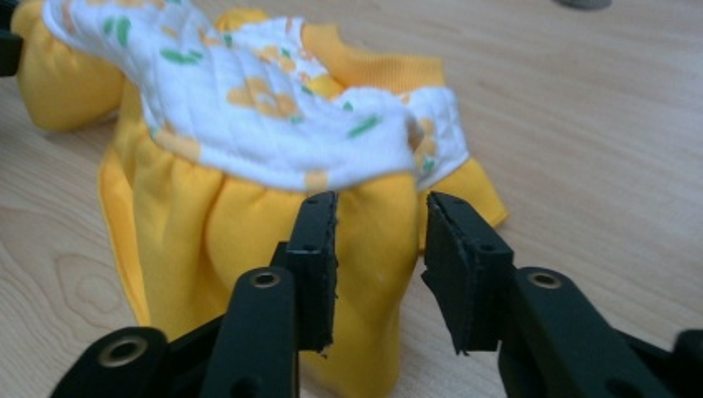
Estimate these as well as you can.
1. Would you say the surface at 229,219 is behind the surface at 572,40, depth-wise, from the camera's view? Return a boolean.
false
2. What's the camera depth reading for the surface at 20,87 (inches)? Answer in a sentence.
Measured from the camera, the surface at 20,87 is 7.7 in away.
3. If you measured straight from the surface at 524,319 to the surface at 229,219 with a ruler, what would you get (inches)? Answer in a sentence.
The surface at 229,219 lies at a distance from the surface at 524,319 of about 3.2 in.
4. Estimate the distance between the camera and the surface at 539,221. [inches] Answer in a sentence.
Along the camera's viewing axis, the surface at 539,221 is 6.8 in out.
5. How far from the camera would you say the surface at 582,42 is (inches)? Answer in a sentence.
The surface at 582,42 is at a depth of 10.3 in.
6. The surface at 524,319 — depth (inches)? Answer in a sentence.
Looking through the camera, the surface at 524,319 is about 2.4 in away.
